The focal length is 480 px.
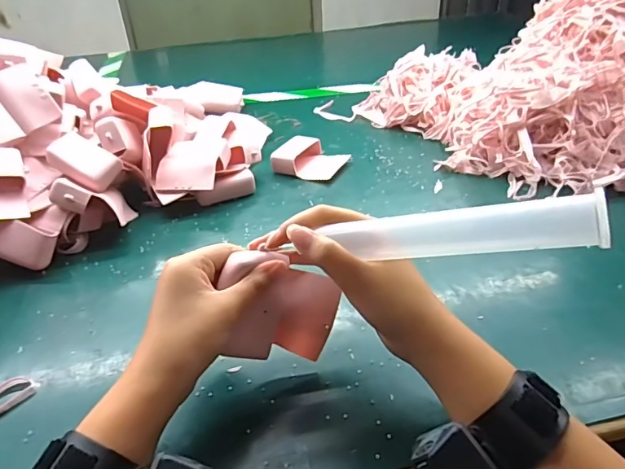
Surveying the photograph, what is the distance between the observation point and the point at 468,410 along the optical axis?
279 millimetres

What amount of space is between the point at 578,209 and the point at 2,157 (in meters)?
0.51

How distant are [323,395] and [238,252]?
4.69 inches

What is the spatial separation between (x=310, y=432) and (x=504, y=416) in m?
0.12

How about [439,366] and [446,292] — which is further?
[446,292]

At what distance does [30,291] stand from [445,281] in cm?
38.6

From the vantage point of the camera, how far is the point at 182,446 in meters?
0.32

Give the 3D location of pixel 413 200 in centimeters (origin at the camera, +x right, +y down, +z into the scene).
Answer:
(11.5, -3.9, 55.5)

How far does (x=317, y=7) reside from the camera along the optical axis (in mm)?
1812

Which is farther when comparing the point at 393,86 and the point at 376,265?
the point at 393,86

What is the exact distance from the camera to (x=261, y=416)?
334 millimetres

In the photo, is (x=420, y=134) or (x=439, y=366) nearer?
(x=439, y=366)

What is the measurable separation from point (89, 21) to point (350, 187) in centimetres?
143.8

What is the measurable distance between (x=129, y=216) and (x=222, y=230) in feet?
0.36

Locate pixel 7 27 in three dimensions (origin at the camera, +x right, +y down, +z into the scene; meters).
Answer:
(-0.983, -0.669, 1.510)

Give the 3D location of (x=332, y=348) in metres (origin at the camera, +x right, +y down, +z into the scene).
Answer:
(0.015, 0.089, 0.380)

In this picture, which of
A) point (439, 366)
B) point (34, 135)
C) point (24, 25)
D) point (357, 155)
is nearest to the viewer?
point (439, 366)

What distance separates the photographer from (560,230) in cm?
24.5

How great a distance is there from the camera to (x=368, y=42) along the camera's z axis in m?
1.87

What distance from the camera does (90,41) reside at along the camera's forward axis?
1.61 meters

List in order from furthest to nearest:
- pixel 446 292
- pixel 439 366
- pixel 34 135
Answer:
pixel 34 135 → pixel 446 292 → pixel 439 366

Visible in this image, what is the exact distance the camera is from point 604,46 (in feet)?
2.00

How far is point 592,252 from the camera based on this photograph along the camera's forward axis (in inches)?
18.06
